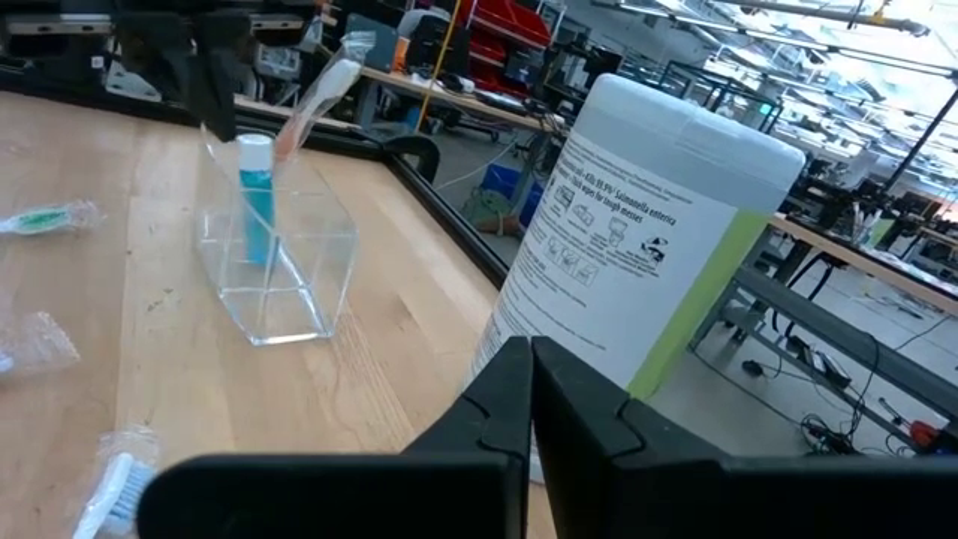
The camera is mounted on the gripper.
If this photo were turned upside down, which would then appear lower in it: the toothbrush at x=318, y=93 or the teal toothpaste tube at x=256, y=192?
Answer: the toothbrush
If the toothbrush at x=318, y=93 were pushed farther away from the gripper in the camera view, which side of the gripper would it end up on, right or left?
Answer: left
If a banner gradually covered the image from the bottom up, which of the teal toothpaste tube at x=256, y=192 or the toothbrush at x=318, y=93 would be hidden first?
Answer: the teal toothpaste tube
